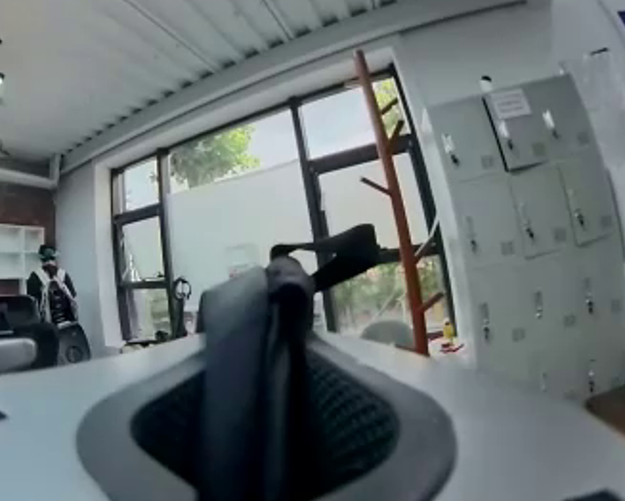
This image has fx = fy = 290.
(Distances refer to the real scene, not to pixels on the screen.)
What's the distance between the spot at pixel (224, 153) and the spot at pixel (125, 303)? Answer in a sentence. The real-world distance between the spot at pixel (224, 153) and the spot at pixel (125, 303) is approximately 225 centimetres.
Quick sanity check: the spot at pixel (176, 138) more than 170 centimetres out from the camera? yep
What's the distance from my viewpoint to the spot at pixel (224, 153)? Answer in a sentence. The range from the camera to the spot at pixel (224, 153) is 269 centimetres.
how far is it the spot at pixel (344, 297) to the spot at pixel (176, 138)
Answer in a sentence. The estimated distance from the spot at pixel (176, 138) to the spot at pixel (344, 297) is 235 centimetres.
